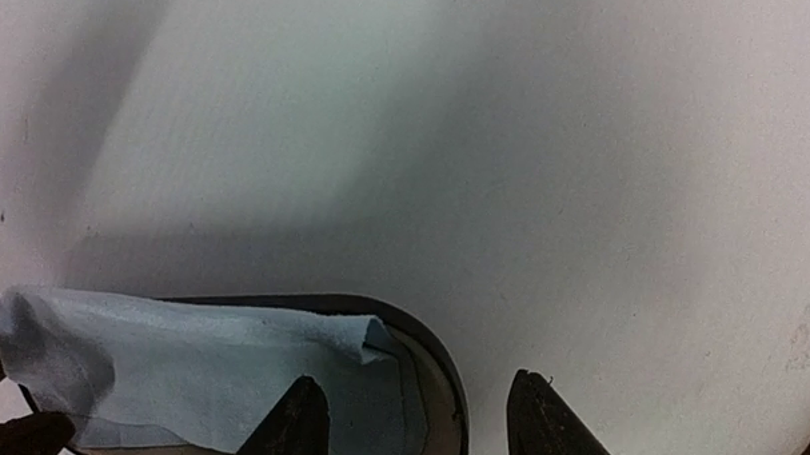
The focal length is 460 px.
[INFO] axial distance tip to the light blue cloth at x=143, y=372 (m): 0.017
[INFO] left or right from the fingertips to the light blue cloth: left
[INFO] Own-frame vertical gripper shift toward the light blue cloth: down
